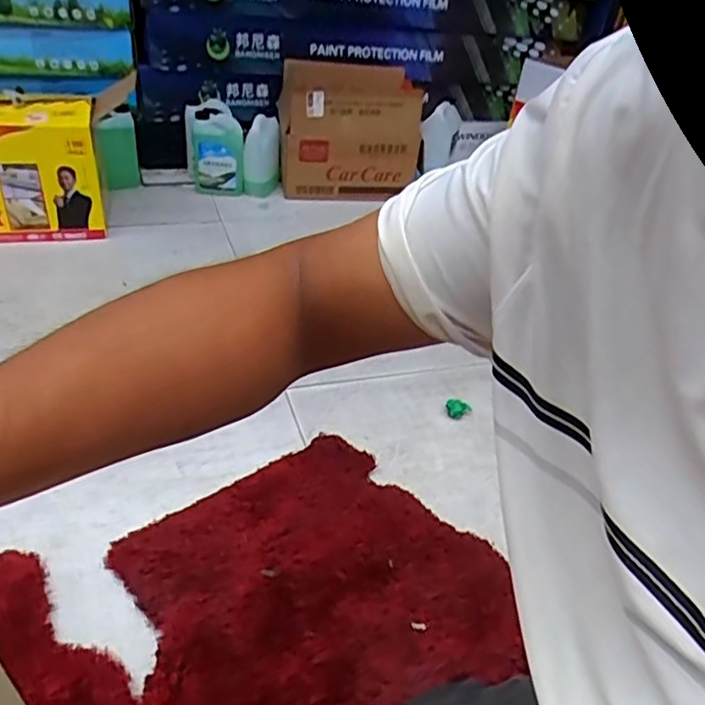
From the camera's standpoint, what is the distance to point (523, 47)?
2.028 metres

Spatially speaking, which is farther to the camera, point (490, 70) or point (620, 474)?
point (490, 70)

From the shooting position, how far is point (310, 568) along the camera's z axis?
33.49 inches

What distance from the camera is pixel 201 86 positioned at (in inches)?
68.36

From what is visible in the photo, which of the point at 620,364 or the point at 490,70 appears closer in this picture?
the point at 620,364

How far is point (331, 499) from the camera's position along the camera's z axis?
3.153 feet

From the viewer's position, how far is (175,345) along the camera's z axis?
286mm

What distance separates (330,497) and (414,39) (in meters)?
1.510

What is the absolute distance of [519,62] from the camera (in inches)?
80.81

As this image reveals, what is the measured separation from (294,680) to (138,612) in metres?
0.232

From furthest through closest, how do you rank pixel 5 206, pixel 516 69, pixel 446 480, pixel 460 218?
pixel 516 69, pixel 5 206, pixel 446 480, pixel 460 218

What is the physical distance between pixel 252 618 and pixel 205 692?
0.329 ft

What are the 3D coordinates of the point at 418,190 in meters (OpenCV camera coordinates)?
(0.035, -0.087, 0.330)

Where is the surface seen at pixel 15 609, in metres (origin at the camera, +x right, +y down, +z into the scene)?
(-0.420, 0.321, 0.772)

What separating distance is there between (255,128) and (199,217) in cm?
29.5

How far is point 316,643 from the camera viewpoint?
754 mm

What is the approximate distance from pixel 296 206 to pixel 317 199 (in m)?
0.068

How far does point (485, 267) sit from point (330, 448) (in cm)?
77.7

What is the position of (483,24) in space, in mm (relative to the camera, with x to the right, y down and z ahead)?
(422, -1058, 1995)

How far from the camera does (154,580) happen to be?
831 mm

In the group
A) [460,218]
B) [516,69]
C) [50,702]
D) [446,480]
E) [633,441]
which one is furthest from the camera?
[516,69]

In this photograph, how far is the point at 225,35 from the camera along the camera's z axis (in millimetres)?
1646

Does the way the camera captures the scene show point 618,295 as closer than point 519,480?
Yes
